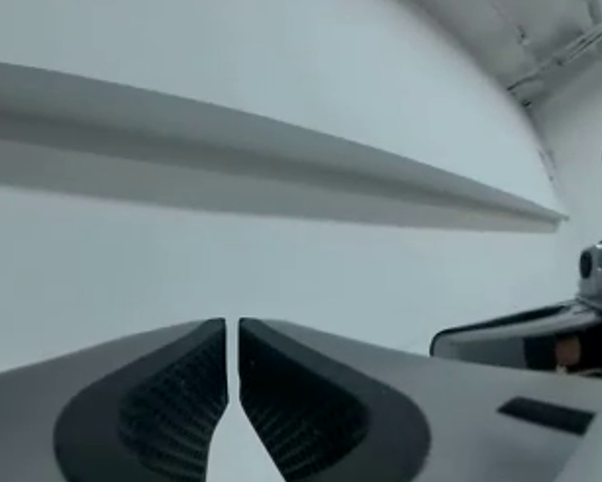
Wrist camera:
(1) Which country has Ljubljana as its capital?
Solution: Slovenia
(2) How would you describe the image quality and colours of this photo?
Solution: The photo is somewhat soft and low in detail, with muted, cool grey tones.
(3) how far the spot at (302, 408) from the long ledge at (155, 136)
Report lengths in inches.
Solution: Close to 23.6 in.
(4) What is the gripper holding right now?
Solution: The gripper isn't holding anything.
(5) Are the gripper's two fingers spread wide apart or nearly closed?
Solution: The two fingers are nearly closed, with only a narrow gap between their tips.
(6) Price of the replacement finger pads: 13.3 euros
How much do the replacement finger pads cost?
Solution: 13.3 euros
